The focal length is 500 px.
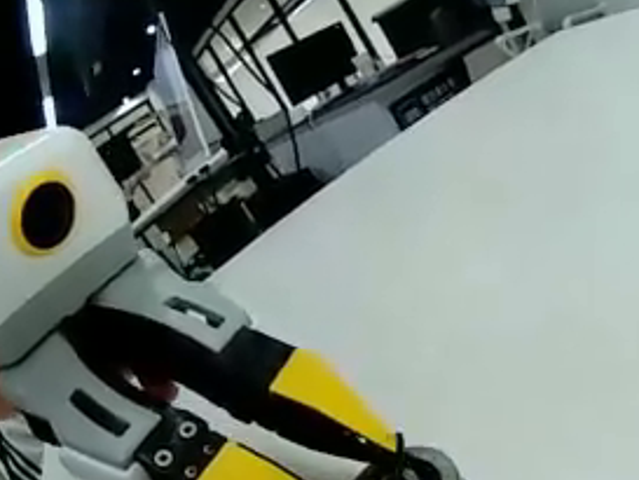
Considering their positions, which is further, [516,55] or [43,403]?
[516,55]

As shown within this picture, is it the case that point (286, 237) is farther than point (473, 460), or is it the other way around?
point (286, 237)

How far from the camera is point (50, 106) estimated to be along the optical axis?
4.016 meters

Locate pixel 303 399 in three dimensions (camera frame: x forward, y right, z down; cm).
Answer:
(15.1, -0.6, 5.0)

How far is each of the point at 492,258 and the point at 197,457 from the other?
196 millimetres

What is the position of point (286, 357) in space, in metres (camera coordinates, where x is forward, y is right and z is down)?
(0.162, -0.011, 0.039)

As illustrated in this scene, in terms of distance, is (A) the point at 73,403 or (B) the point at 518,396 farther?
(B) the point at 518,396

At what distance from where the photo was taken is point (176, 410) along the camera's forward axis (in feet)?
0.475

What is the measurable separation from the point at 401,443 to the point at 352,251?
27.3 centimetres

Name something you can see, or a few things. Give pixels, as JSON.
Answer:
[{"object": "thin black rubber ring", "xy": [403, 469]}]

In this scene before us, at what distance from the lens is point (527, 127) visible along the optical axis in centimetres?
44.4

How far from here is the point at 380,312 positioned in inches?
11.24

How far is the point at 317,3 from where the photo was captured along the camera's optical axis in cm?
410.5

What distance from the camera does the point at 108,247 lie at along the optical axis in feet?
0.583

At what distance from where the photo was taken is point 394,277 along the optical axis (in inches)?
12.57

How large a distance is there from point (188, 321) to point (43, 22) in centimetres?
359.3

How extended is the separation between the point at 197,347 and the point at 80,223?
0.061 m

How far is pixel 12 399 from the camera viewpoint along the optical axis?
143mm
